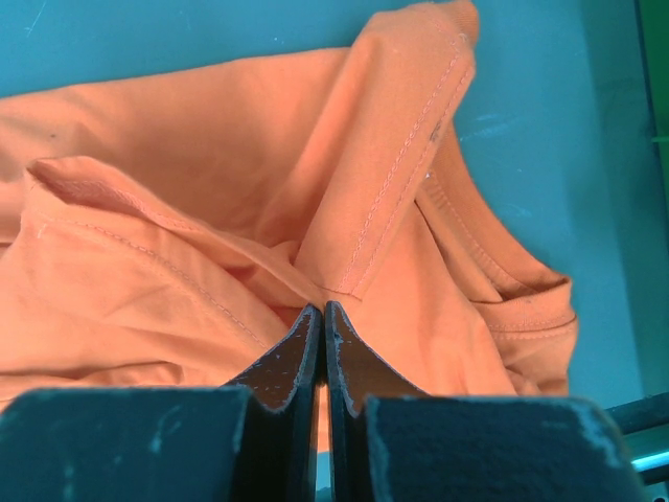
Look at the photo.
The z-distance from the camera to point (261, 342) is 180 millimeters.
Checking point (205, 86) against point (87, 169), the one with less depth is point (87, 169).
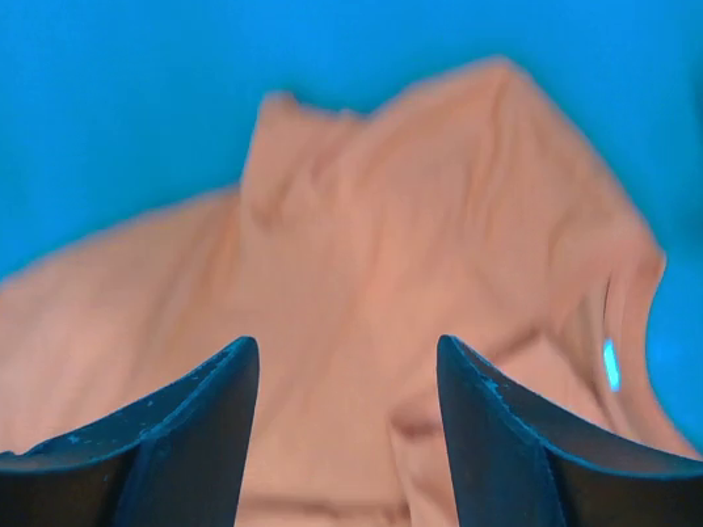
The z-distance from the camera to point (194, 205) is 371 millimeters.
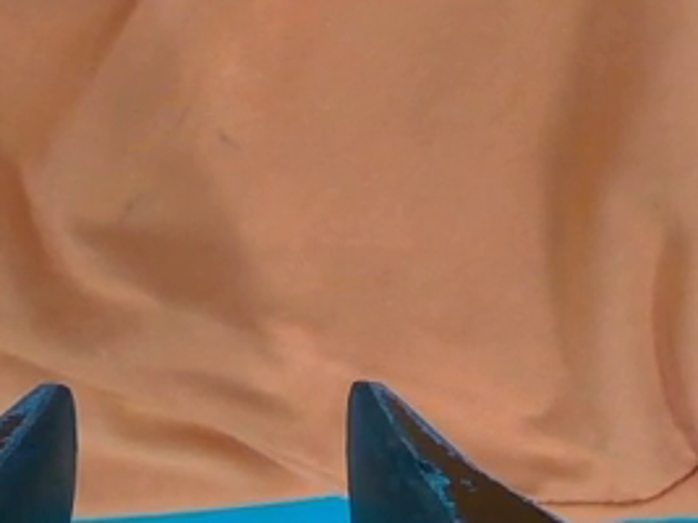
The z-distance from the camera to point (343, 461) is 209 millimeters.
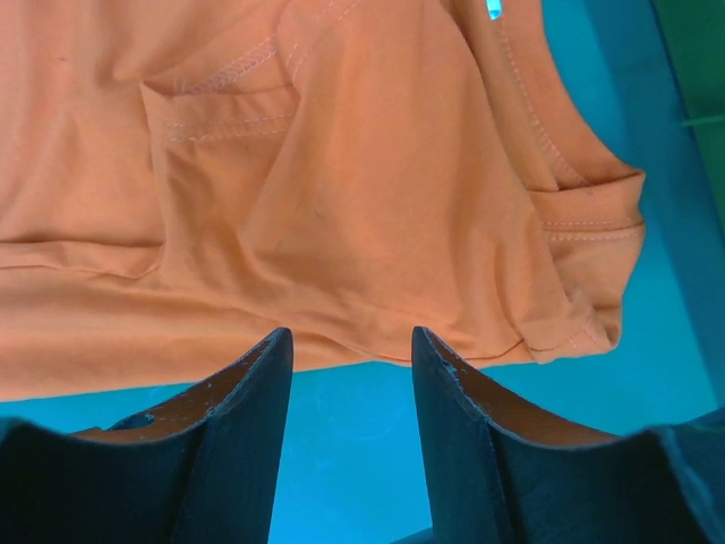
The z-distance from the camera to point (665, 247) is 210 millimeters.
